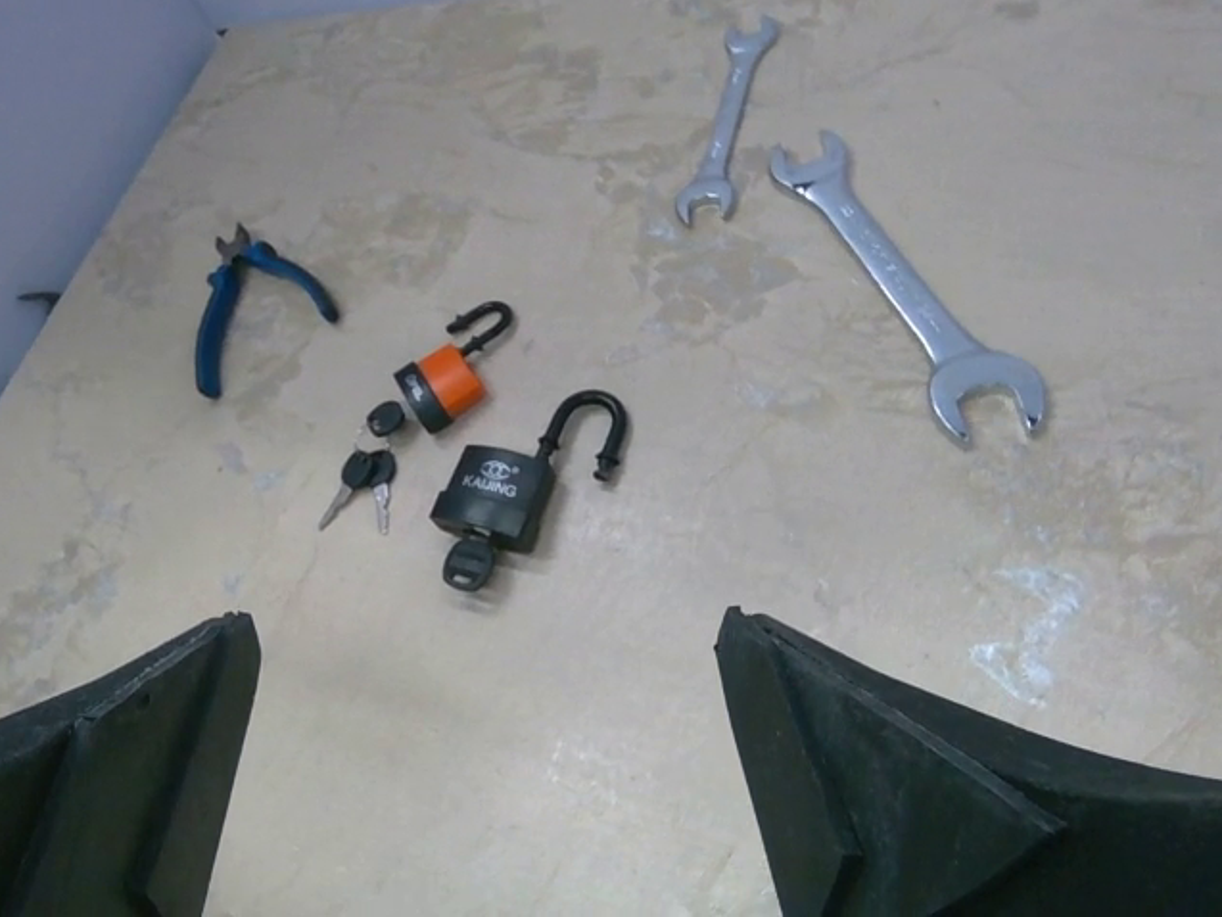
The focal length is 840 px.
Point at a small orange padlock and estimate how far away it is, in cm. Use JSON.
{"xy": [436, 380], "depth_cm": 49.6}
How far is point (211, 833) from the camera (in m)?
0.123
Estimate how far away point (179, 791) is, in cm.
11.1
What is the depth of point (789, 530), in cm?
40.0
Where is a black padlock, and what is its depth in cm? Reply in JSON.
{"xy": [488, 509], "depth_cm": 43.7}
